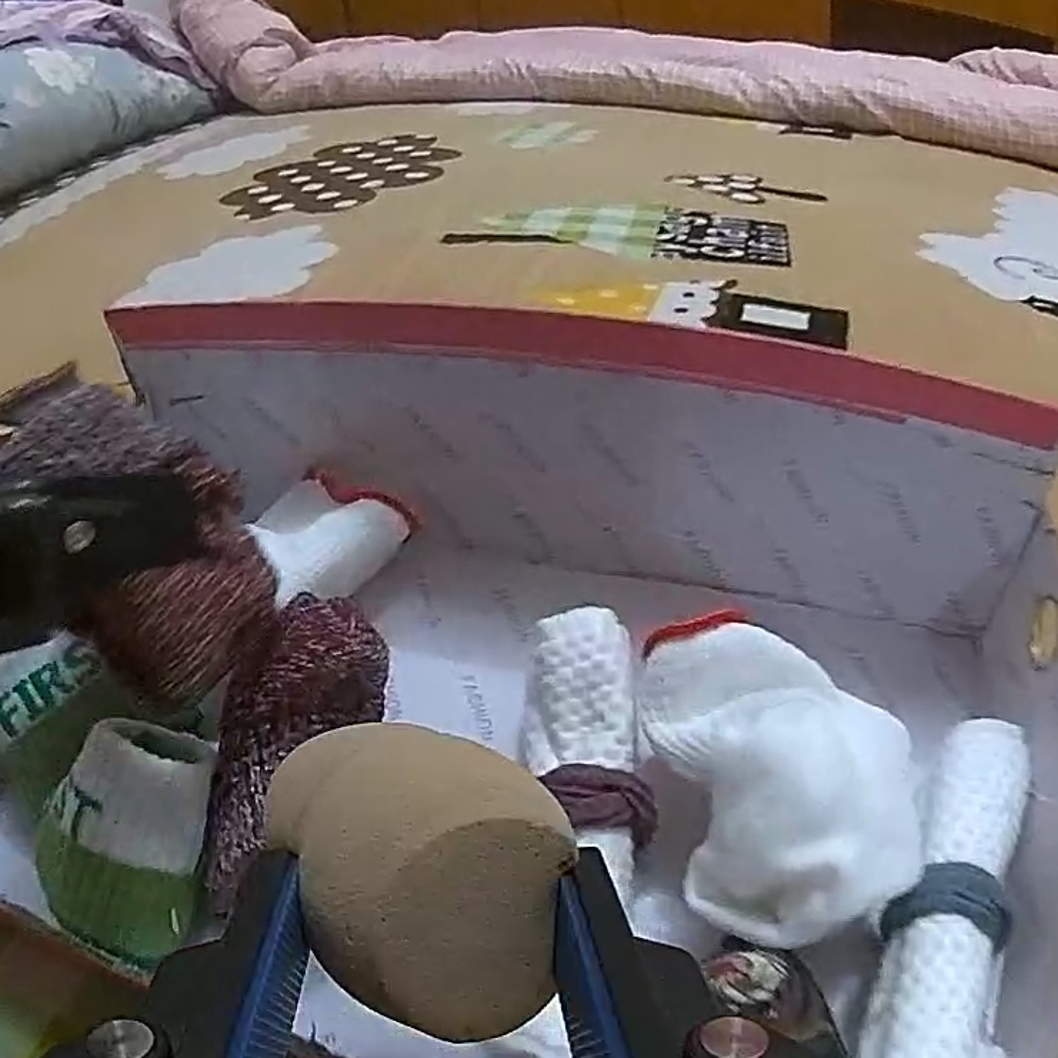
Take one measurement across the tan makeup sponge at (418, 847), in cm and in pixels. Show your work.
Actual size ≈ 4.0 cm
Endpoints: (392, 1017), (436, 731)
Size in pixels = √((436 − 392)² + (1017 − 731)²) = 289 px
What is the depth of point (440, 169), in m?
0.70
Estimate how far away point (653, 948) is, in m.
0.10
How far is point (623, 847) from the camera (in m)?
0.18
